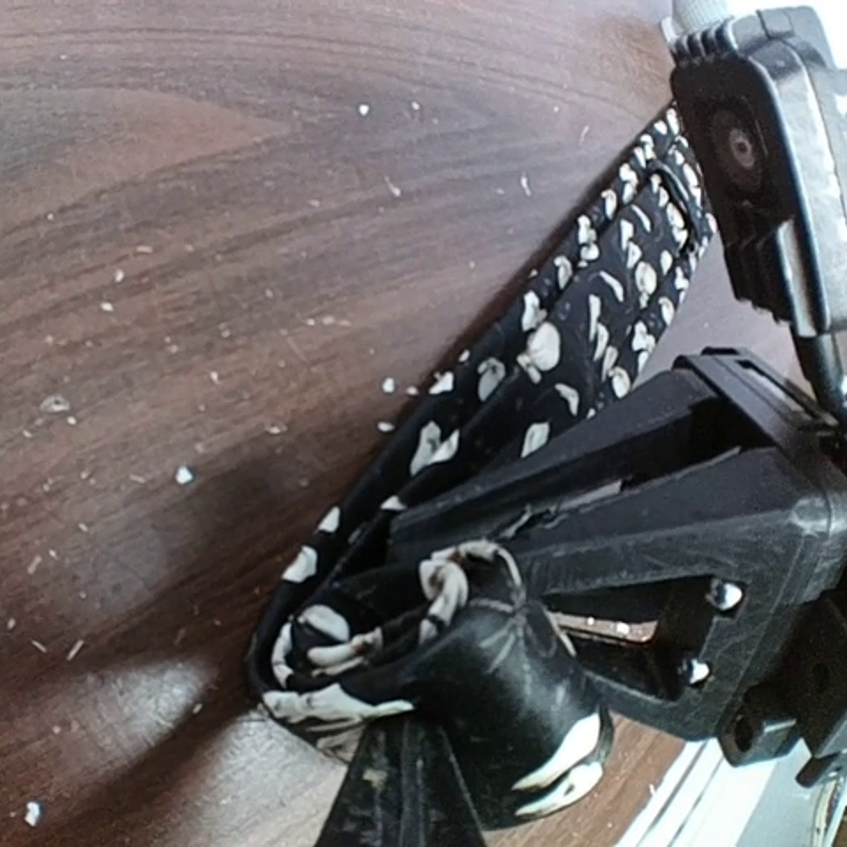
Input: Does the robot need to move its hand up or down, as its camera sees things, to point at the patterned cloth at <362, 639>? Reply in plain English.
Output: In the picture, up.
Input: The patterned cloth at <362, 639> is how far from the camera (centimetres)? No need to be exact. Reply in plain English.
Output: Approximately 10 cm.
